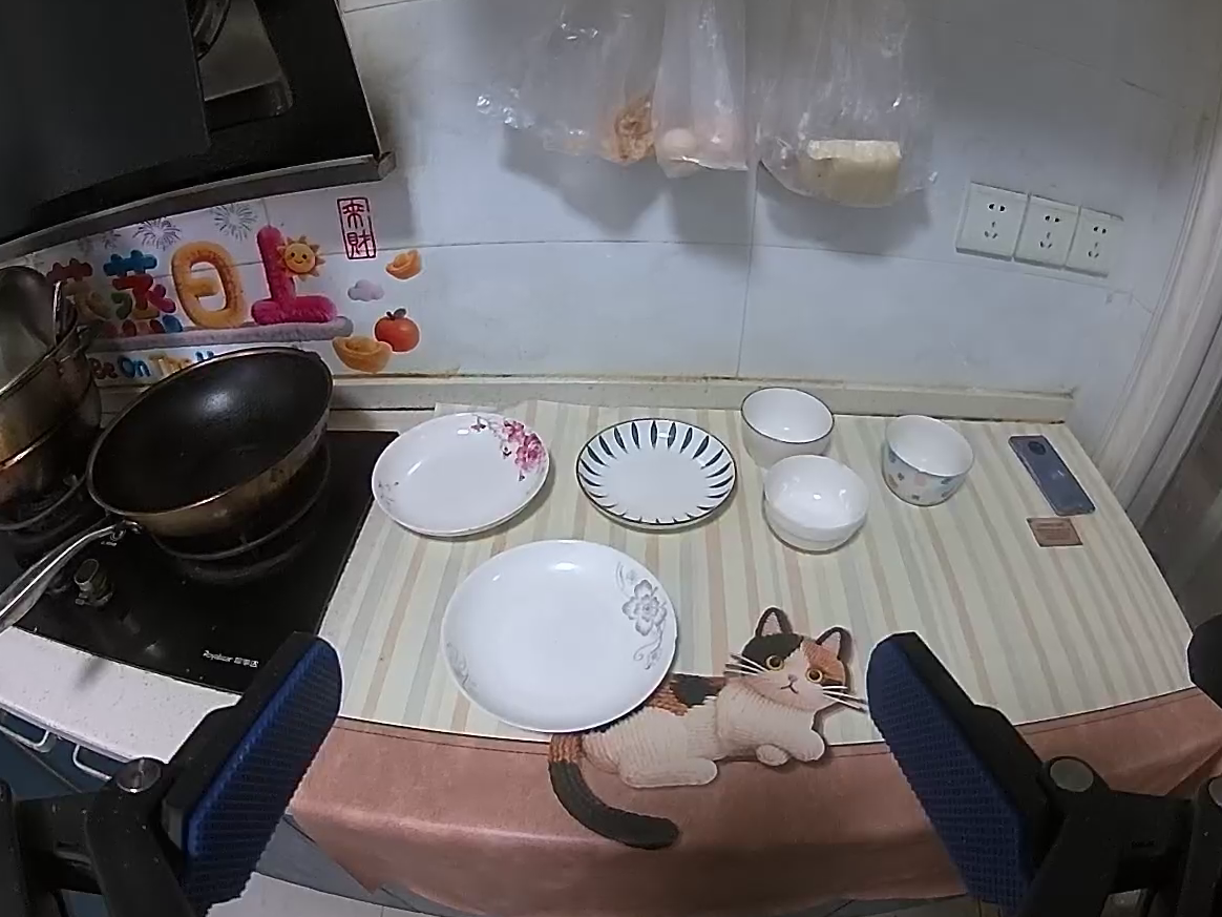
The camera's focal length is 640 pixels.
Determine the physical width of the flower-rimmed plate at x=557, y=633. (Unit: mm) Just the number.
=> 227
What distance separates the black cooktop from the camera? (Unit: mm) Just the number.
=> 592
